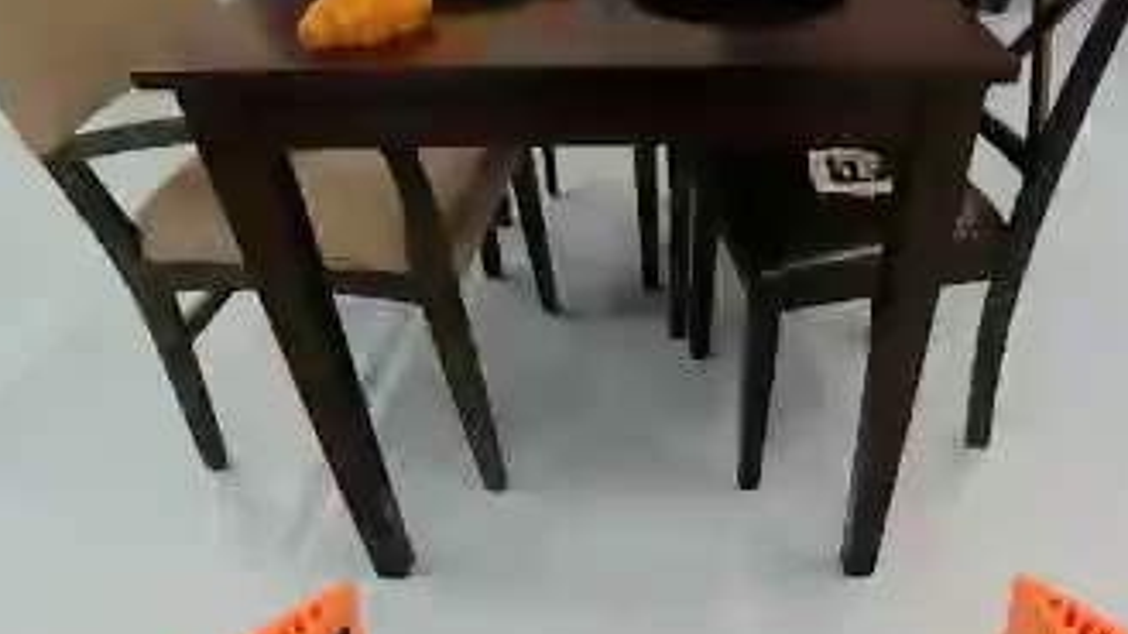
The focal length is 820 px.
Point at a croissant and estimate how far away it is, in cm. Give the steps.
Position in the image: (365, 11)
Endpoints: (301, 18), (431, 6)
Span in pixels = √((431 - 301)² + (18 - 6)²) = 131 px
True span ≈ 12.3 cm
Distance = focal length · true span / span in pixels = 820 · 12.3 / 131 = 77.0 cm
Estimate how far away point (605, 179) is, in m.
2.11
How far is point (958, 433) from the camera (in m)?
1.38
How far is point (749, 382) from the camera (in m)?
1.15
